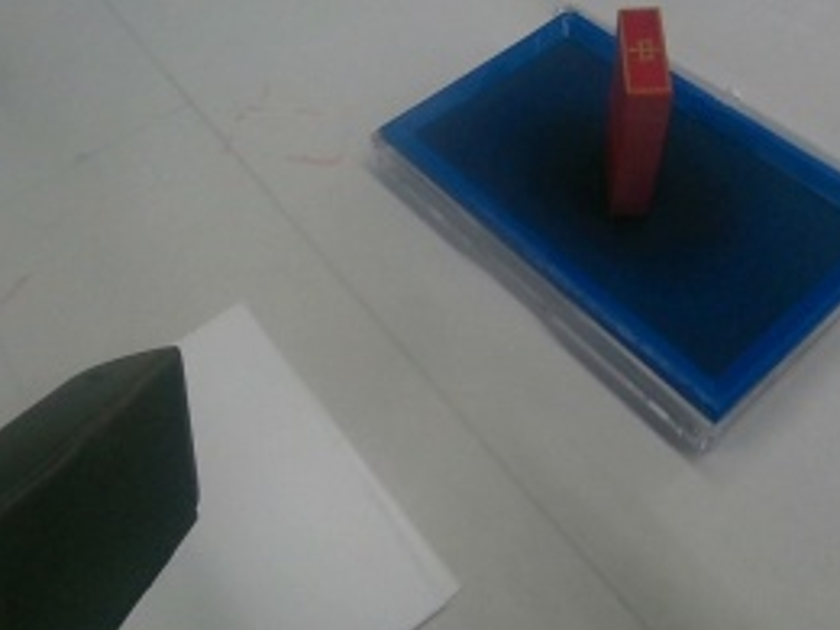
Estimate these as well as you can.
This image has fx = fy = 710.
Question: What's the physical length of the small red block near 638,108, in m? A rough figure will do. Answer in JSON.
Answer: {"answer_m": 0.05}

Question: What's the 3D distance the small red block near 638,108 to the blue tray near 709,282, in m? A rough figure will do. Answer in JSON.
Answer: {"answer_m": 0.05}

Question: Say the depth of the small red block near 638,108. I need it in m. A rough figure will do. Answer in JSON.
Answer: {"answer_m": 0.16}

